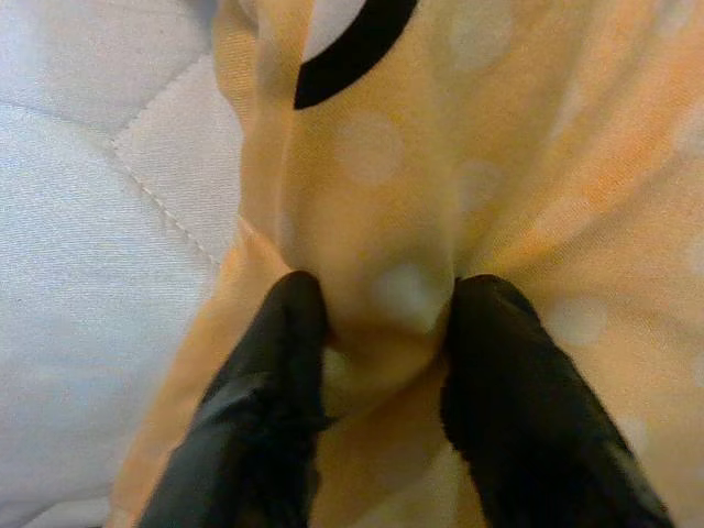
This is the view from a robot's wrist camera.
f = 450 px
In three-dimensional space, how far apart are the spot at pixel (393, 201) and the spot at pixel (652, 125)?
55 mm

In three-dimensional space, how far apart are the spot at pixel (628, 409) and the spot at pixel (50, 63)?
149 mm

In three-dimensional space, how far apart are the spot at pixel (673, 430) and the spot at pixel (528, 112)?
73 mm

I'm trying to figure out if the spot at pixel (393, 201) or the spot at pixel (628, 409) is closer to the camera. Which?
the spot at pixel (393, 201)

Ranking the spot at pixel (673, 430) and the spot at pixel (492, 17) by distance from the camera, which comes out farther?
the spot at pixel (673, 430)

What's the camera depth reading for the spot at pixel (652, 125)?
85 mm

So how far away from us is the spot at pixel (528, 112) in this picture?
79 mm

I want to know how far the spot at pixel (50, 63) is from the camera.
104 mm

